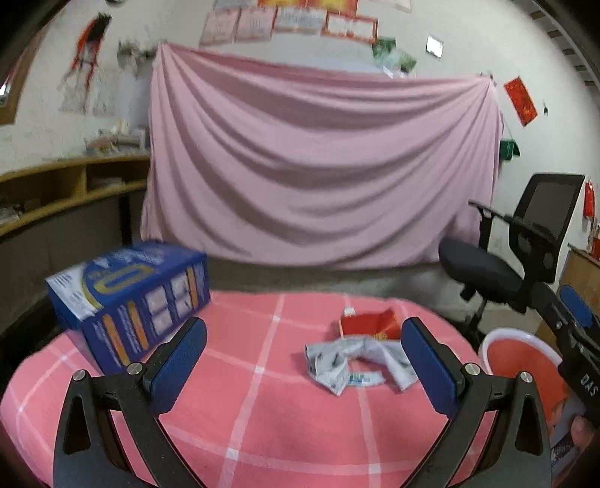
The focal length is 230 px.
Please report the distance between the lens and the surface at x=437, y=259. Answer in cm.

106.9

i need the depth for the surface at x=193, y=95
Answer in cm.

80.6

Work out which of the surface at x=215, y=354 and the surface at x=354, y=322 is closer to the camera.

surface at x=215, y=354

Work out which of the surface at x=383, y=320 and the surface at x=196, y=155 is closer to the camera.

surface at x=383, y=320

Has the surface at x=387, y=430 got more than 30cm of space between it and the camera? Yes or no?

no

